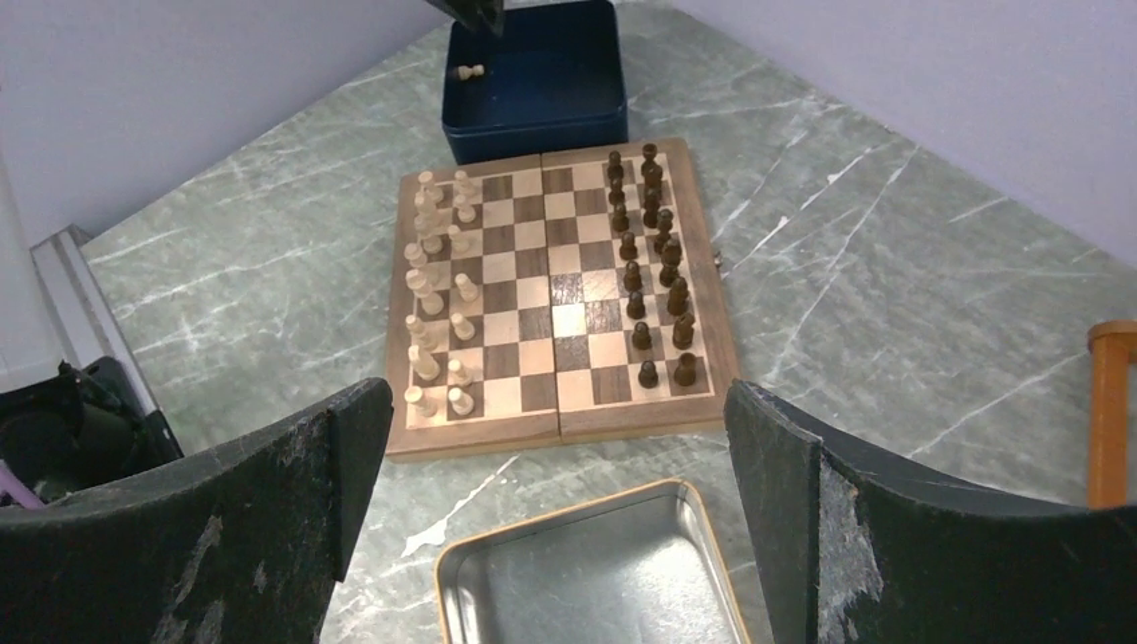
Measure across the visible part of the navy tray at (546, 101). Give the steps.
True span: about 20.2 cm
Opposite edges: (443, 92), (621, 68)
Span in the image = sqrt((621 - 443)^2 + (92 - 68)^2) = 180 px
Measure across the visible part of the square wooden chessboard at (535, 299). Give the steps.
True span: about 28.6 cm
Opposite edges: (389, 315), (718, 281)
Span in the image = sqrt((718 - 389)^2 + (315 - 281)^2) = 331 px
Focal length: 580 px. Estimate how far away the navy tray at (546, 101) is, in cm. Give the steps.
Depth = focal length * true span / span in the image = 580 * 20.2 / 180 = 65.1 cm
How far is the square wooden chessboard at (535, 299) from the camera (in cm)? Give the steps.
Depth = focal length * true span / span in the image = 580 * 28.6 / 331 = 50.1 cm
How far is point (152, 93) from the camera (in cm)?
59.8
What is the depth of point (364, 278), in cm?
56.1
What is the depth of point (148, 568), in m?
0.07
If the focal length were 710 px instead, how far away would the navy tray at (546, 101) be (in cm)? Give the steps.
Depth = focal length * true span / span in the image = 710 * 20.2 / 180 = 79.7 cm
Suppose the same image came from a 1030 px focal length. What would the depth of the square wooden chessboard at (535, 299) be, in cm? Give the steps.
Depth = focal length * true span / span in the image = 1030 * 28.6 / 331 = 89.0 cm
